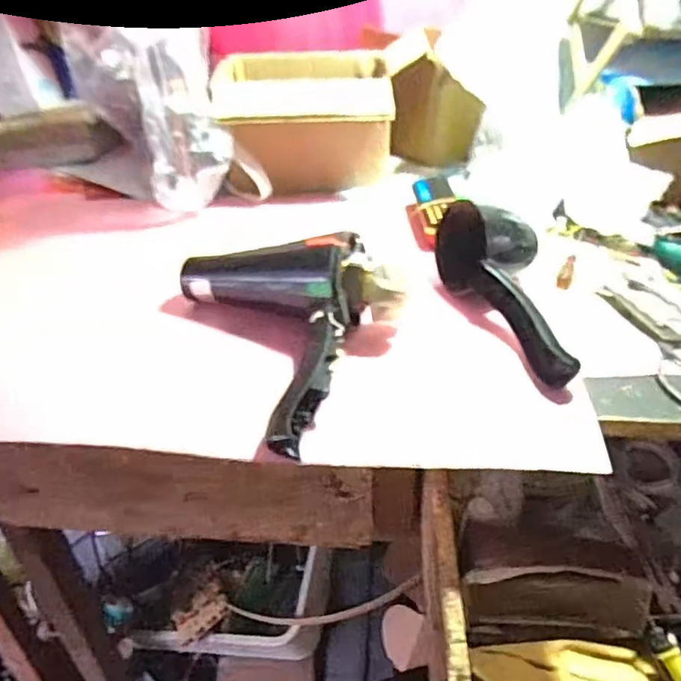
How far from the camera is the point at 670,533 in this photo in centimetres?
55.1

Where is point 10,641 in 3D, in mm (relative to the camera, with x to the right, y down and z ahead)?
(-486, 443, 852)

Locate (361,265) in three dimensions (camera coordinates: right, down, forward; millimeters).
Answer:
(17, -63, 487)

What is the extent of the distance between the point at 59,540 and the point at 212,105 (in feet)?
1.86

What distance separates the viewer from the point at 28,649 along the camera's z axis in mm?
879

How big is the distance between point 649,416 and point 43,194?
789 millimetres

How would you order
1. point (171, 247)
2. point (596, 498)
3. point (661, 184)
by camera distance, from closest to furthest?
point (596, 498)
point (661, 184)
point (171, 247)

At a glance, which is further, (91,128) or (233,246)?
(91,128)

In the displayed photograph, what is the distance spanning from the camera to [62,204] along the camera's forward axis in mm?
773

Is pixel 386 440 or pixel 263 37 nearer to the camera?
pixel 386 440

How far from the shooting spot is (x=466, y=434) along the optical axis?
440mm

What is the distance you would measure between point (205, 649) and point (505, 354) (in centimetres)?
63.2

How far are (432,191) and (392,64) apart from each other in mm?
167

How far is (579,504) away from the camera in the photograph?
0.53m

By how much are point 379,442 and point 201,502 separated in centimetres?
21.6

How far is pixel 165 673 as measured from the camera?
3.365 feet

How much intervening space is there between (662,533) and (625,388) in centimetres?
19.4

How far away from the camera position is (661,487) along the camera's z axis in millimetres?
566

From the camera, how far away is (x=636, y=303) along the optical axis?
1.816ft

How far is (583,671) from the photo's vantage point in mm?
436

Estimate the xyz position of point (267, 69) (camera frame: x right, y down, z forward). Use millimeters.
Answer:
(-100, -371, 793)

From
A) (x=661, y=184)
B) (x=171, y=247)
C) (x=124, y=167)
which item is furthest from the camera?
(x=124, y=167)

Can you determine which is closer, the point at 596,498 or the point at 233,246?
the point at 596,498
